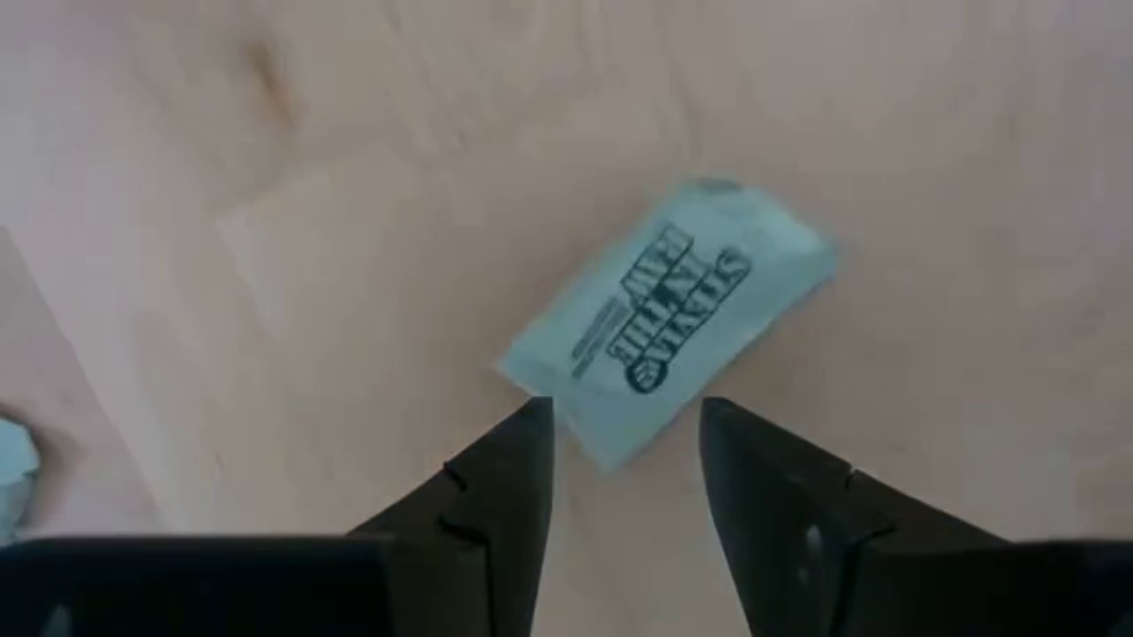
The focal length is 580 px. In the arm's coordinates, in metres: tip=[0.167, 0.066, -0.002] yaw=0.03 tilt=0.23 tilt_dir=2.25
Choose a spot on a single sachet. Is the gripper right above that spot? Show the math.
Single sachet: pixel (671, 319)
Spot straight below the gripper: (628, 398)
Offset right in the picture ≈ 0.009 m
Offset up in the picture ≈ 0.017 m
Picture right, in the arm's axes = (cos(yaw), sin(yaw)) = (cos(0.03), sin(0.03)) = (1.000, 0.030)
Picture up, in the arm's axes = (-sin(yaw), cos(yaw)) = (-0.030, 1.000)
Move = offset right × picture right + offset up × picture up = 0.009 × (1.000, 0.030) + 0.017 × (-0.030, 1.000) = (0.008, 0.017) m
Goal = tip + move = (0.167, 0.066) + (0.008, 0.017) = (0.175, 0.083) m
Distance to move = √(0.008² + 0.017²) = 0.019 m
Lined up (within 0.02 m)? 0.019 < 0.02, so yes
